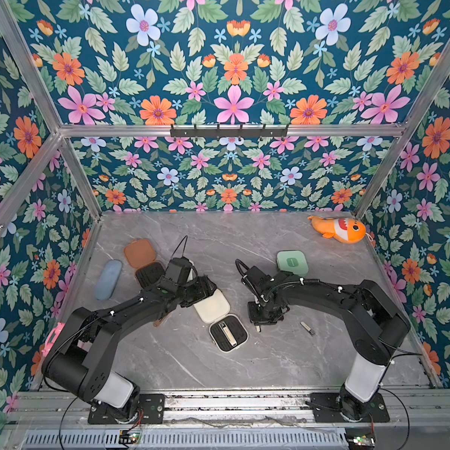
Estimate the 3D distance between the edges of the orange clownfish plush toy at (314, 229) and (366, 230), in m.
0.190
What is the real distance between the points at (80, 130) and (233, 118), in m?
0.528
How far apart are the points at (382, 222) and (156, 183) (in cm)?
93.9
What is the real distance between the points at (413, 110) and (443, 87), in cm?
9.3
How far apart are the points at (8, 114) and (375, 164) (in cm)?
124.1
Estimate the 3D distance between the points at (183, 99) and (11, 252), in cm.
68.3
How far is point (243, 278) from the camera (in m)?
0.770
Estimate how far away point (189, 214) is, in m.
1.242
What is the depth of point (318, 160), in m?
1.068
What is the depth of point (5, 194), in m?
0.737
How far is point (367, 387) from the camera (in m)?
0.597
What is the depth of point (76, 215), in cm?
111.8
